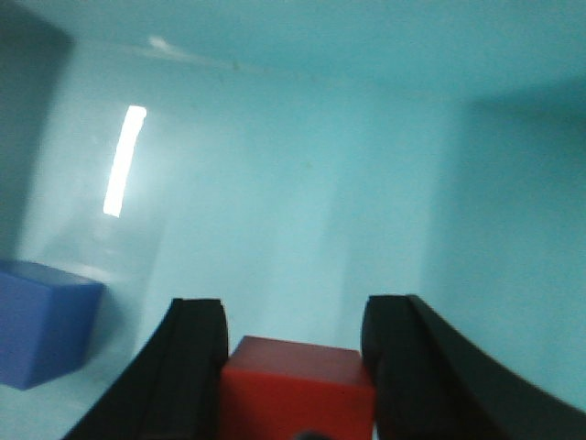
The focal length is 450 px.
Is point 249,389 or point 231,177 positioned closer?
point 249,389

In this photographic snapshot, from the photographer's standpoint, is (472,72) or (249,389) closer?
(249,389)

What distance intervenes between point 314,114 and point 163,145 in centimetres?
6.8

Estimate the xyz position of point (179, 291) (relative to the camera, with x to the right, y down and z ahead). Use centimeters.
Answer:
(-4.7, 3.7, 19.1)

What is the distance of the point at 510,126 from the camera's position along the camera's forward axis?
18.9cm

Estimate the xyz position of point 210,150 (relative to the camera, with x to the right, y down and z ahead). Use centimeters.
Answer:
(-3.6, -2.3, 19.8)

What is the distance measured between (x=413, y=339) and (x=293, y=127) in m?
0.12

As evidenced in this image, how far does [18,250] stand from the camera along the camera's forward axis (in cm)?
19.7

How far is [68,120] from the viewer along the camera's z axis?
0.668 ft

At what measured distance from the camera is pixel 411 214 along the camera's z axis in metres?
0.19

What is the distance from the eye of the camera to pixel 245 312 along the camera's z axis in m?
0.19

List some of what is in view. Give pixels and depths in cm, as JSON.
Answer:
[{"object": "red cube", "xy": [298, 389], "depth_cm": 8.6}, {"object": "blue cube", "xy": [40, 325], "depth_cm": 15.7}]

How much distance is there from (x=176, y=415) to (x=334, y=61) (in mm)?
150

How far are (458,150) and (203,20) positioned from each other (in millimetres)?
115

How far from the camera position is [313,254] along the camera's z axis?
0.19 metres

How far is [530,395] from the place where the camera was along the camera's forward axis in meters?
0.07

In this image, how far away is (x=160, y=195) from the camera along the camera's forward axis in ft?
0.65

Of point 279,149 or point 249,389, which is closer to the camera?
point 249,389
